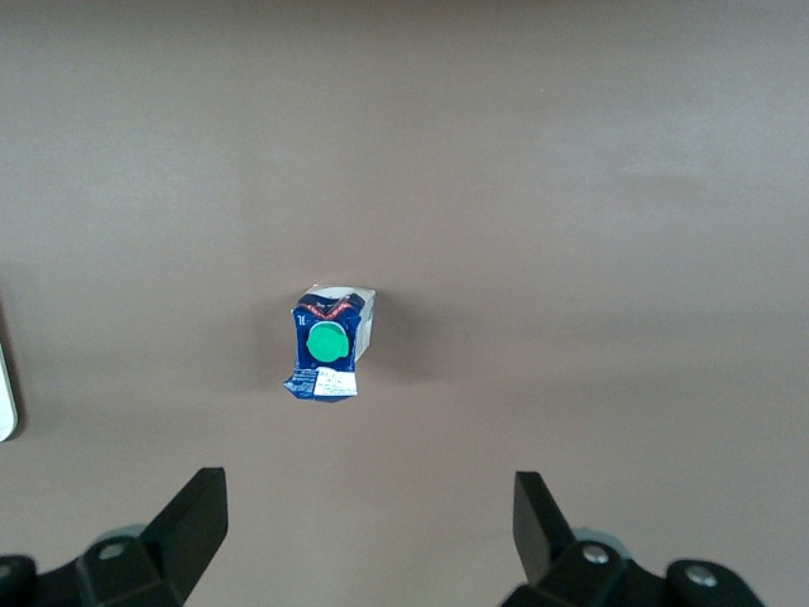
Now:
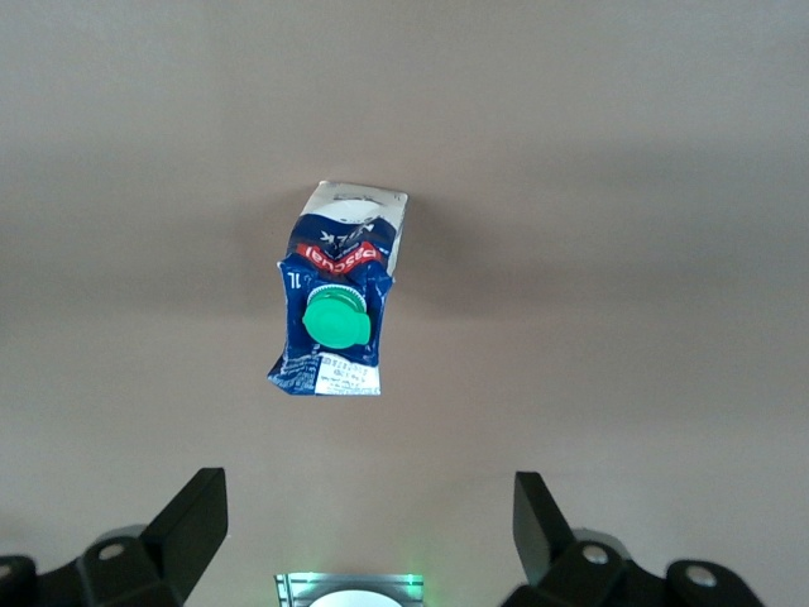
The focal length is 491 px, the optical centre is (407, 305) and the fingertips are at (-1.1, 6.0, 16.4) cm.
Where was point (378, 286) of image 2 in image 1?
[353, 321]
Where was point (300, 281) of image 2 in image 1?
[305, 320]
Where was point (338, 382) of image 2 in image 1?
[329, 386]
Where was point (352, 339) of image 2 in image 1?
[337, 353]
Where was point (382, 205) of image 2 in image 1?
[356, 289]
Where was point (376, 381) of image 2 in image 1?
[353, 384]
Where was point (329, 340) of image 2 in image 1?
[323, 356]
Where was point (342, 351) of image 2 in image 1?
[331, 363]
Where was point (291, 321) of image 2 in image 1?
[299, 346]
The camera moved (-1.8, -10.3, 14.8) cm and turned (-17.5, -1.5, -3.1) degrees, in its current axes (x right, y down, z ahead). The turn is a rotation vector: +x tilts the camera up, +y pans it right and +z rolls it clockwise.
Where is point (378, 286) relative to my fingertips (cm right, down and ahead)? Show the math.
Match in image 1: (353, 321)
Lens distortion: small
Without the rotation = (353, 321) rotated by (17.5, 1.5, 3.1) degrees = (368, 165)
Parallax in y = 165 - 286 = -121 px
Pixels from centre = 165 - 305 = -140 px
Depth = (focal length * move down - pixels from centre * move ahead) / parallax = (491 * (-10.3) - (-140) * 14.8) / (-121) = (-5057.3 - (-2072)) / (-121) = -2985.3 / (-121) = 24.7 cm
Right of the camera = (x - centre x) * depth / focal length = (378 - 407) * 24.7 / 491 = -1.5 cm
Down from the camera = (y - centre y) * depth / focal length = (286 - 305) * 24.7 / 491 = -1.0 cm
From the fingertips = (right, down, depth) - fingertips = (-1.5, -1.0, 24.7) - (-1.1, 6.0, 16.4) = (-0.4, -7.0, 8.3) cm
Between the fingers? no
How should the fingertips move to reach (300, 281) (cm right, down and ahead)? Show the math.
Match in image 1: (305, 320)
Lens distortion: small
Without the rotation = (305, 320) rotated by (17.5, 1.5, 3.1) degrees = (318, 161)
Parallax in y = 161 - 281 = -120 px
Pixels from centre = 161 - 305 = -144 px
Depth = (focal length * move down - pixels from centre * move ahead) / parallax = (491 * (-10.3) - (-144) * 14.8) / (-120) = (-5057.3 - (-2131.2)) / (-120) = -2926.1 / (-120) = 24.4 cm
Right of the camera = (x - centre x) * depth / focal length = (300 - 407) * 24.4 / 491 = -5.3 cm
Down from the camera = (y - centre y) * depth / focal length = (281 - 305) * 24.4 / 491 = -1.2 cm
From the fingertips = (right, down, depth) - fingertips = (-5.3, -1.2, 24.4) - (-1.1, 6.0, 16.4) = (-4.2, -7.2, 8.0) cm
Between the fingers? no
